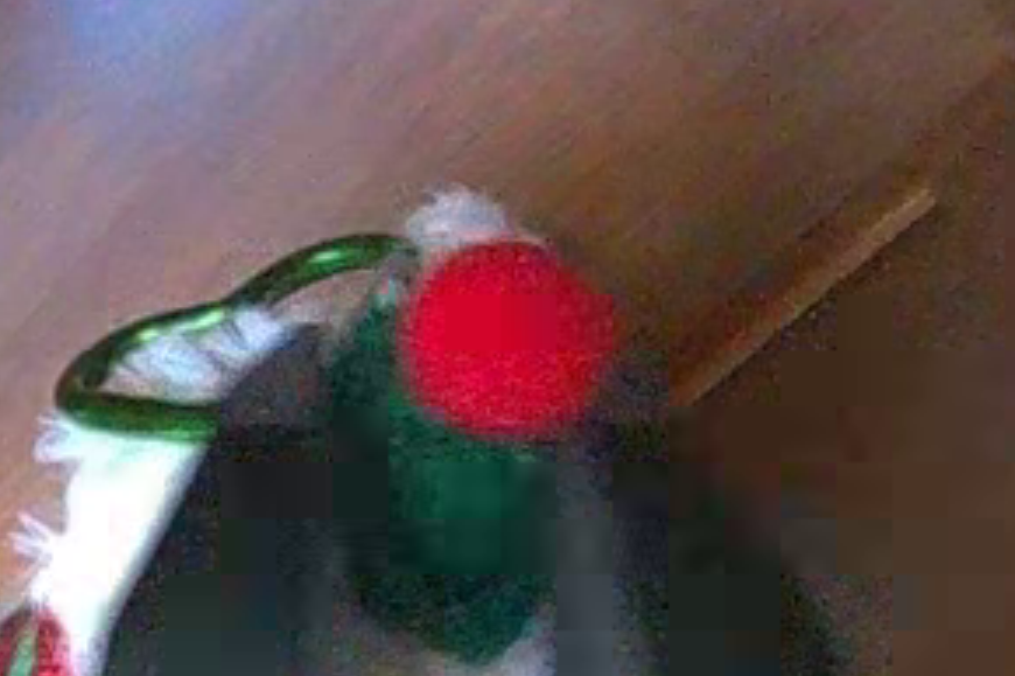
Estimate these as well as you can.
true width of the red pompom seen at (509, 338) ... 0.015 m.
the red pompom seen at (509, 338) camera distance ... 0.099 m.
